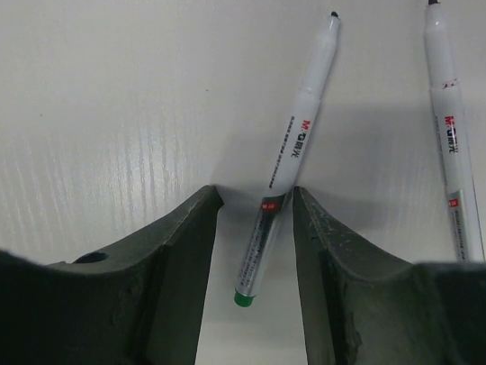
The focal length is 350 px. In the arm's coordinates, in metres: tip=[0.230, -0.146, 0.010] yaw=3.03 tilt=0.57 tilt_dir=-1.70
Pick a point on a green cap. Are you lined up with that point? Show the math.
Green cap: pixel (244, 301)
Going straight down, the gripper lands at: (271, 195)
Gap right in the image ≈ -0.013 m
Gap up in the image ≈ -0.052 m
Image right, in the arm's axes = (cos(yaw), sin(yaw)) = (cos(3.03), sin(3.03)) = (-0.994, 0.111)
Image up, in the arm's axes = (-sin(yaw), cos(yaw)) = (-0.111, -0.994)
Move = gap right * image right + gap up * image up = -0.013 * (-0.994, 0.111) + (-0.052) * (-0.111, -0.994) = (0.019, 0.050) m
Target = tip + move = (0.230, -0.146) + (0.019, 0.050) = (0.249, -0.096) m
Length of the move = sqrt(0.019^2 + 0.050^2) = 0.053 m
Lined up (within 0.02 m)? 0.053 >= 0.02, so no
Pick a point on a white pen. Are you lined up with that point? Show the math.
White pen: pixel (300, 123)
Going straight down, the gripper lands at: (271, 195)
Gap right in the image ≈ 0.012 m
Gap up in the image ≈ 0.031 m
Image right, in the arm's axes = (cos(yaw), sin(yaw)) = (cos(3.03), sin(3.03)) = (-0.994, 0.111)
Image up, in the arm's axes = (-sin(yaw), cos(yaw)) = (-0.111, -0.994)
Move = gap right * image right + gap up * image up = 0.012 * (-0.994, 0.111) + 0.031 * (-0.111, -0.994) = (-0.015, -0.029) m
Target = tip + move = (0.230, -0.146) + (-0.015, -0.029) = (0.215, -0.175) m
Length of the move = sqrt((-0.015)^2 + (-0.029)^2) = 0.033 m
Lined up (within 0.02 m)? 0.033 >= 0.02, so no
